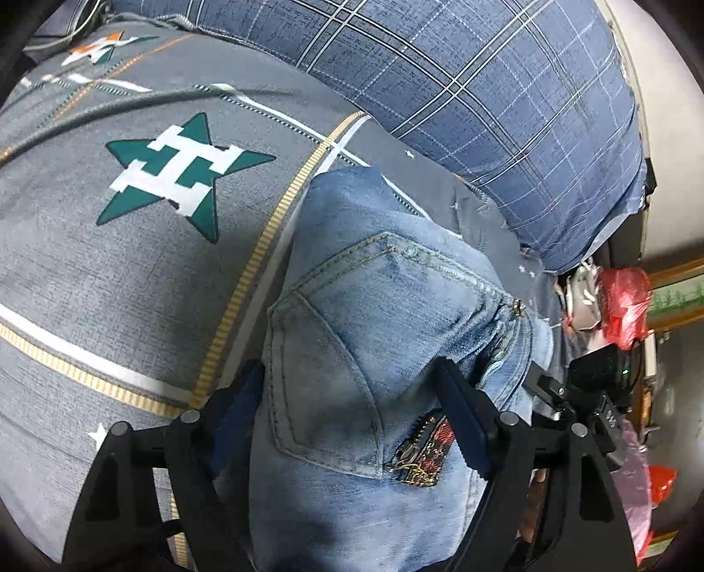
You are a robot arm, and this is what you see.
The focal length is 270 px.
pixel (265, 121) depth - 17 cm
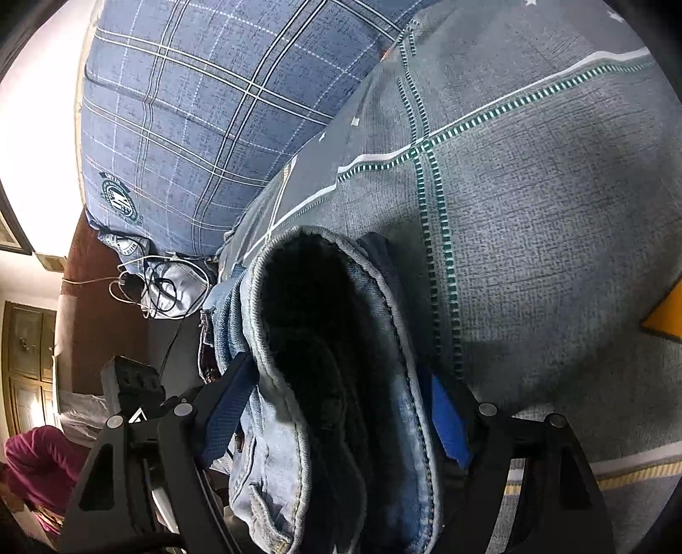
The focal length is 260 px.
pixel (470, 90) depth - 11 cm
